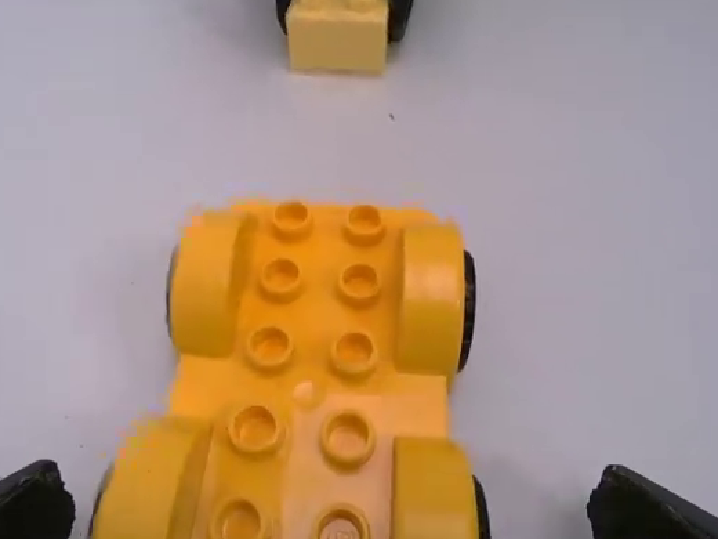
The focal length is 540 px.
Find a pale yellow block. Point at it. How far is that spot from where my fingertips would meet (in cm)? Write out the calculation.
Where the fingertips would meet: at (328, 494), depth ≈ 9.5 cm
Pale yellow block: at (336, 17), depth ≈ 17.1 cm
Forward = object depth − fingertip depth = 17.1 − 9.5 = 7.6 cm
Right of the fingertips ≈ 0.3 cm
Down from the fingertips ≈ -12.4 cm
Straight-line distance = √(forward² + right² + down²) = √(7.6² + 0.3² + (-12.4)²) = 14.5 cm
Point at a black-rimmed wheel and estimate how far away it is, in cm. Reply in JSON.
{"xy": [468, 257], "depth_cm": 10.8}
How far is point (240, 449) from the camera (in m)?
0.09
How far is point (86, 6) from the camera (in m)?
0.22
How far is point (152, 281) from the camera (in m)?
0.14
